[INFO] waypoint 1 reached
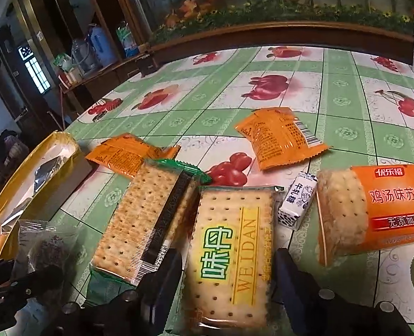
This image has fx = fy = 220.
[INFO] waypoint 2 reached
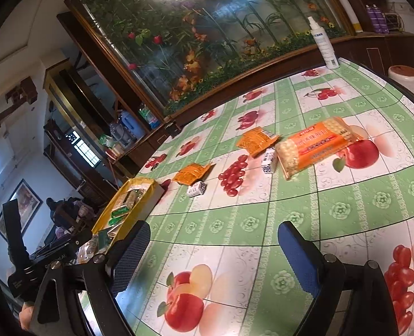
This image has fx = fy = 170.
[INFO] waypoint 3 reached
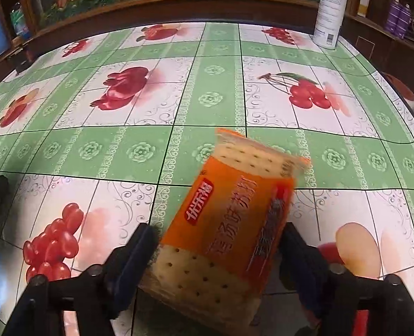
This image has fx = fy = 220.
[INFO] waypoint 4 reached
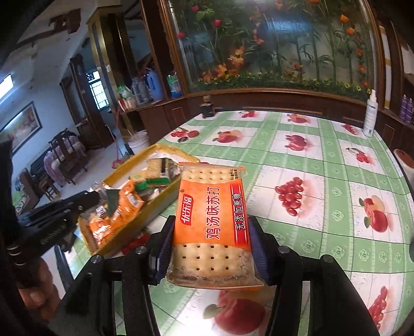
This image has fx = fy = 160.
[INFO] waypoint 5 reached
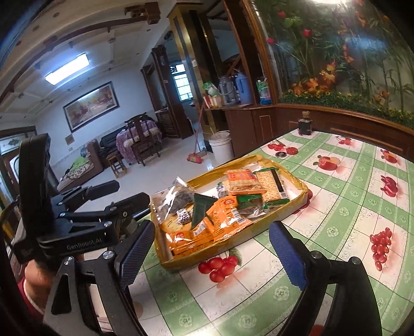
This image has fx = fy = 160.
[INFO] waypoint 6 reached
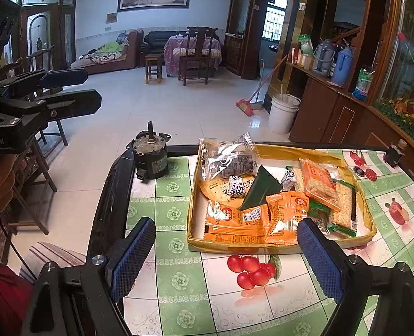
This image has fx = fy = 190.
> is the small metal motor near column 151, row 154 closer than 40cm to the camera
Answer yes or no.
Yes
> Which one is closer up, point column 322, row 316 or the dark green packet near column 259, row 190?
Point column 322, row 316
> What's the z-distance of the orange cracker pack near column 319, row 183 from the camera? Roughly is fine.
25cm
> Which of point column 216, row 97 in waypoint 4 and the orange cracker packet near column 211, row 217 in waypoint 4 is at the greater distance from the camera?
Point column 216, row 97 in waypoint 4
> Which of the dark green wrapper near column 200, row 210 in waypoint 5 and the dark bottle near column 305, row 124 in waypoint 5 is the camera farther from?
The dark bottle
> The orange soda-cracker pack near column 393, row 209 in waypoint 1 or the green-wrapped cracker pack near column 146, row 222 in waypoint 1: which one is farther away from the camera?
The green-wrapped cracker pack
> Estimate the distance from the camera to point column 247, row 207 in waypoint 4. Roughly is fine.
26cm
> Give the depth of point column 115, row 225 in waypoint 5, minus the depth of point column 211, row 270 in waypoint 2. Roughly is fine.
-6cm
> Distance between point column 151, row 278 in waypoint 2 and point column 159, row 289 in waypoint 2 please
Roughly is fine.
3cm
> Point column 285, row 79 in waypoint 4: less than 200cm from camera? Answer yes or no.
Yes
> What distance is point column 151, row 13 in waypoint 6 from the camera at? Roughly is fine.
345cm
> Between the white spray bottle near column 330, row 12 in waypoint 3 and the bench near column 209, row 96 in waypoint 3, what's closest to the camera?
The bench
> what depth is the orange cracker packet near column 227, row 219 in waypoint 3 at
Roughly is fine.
10cm
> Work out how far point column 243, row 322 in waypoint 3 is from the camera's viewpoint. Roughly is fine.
8cm
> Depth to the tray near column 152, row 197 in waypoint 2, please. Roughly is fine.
36cm
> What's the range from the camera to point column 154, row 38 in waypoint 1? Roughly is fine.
125cm
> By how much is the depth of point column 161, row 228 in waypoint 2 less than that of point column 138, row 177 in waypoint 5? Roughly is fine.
230cm
